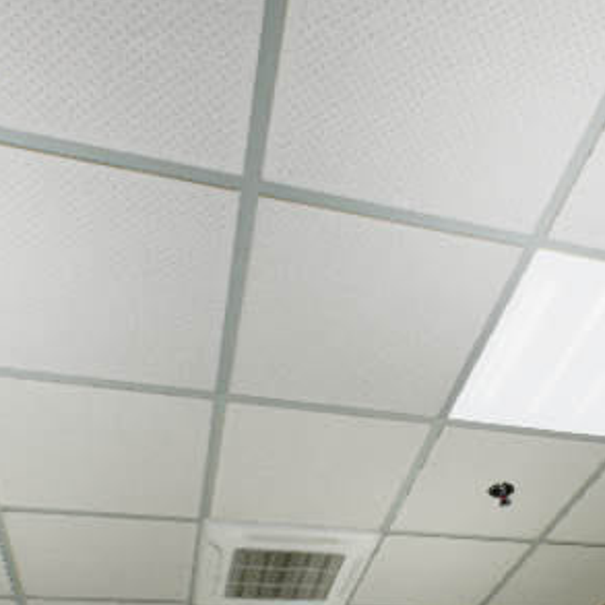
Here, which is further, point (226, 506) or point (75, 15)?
point (226, 506)

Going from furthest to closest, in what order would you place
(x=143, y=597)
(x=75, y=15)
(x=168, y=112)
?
1. (x=143, y=597)
2. (x=168, y=112)
3. (x=75, y=15)

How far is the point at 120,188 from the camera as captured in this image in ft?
7.37

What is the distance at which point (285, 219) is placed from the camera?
231 cm

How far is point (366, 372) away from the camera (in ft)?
9.08

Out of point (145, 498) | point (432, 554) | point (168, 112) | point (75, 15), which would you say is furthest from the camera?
point (432, 554)

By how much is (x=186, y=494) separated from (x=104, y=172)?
5.72ft

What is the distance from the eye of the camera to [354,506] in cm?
343

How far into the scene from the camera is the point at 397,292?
2.50 metres

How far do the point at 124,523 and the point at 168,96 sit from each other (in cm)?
231

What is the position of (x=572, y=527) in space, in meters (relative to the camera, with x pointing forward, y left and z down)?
(3.63, -1.63, 1.35)

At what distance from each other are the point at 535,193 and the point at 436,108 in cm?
46

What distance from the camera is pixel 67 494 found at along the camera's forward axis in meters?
3.30

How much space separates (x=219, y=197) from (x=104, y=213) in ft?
1.23

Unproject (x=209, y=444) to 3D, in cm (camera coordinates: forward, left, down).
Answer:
(308, 42, 68)

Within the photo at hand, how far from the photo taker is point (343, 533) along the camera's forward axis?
3548mm

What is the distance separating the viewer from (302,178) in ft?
7.26

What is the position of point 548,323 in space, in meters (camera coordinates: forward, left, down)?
(2.59, -0.99, 0.09)

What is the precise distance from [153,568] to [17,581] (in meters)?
0.79

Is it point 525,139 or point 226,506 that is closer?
point 525,139

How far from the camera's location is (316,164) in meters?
2.18

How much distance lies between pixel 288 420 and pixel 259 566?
1277 mm

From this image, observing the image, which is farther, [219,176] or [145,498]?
[145,498]
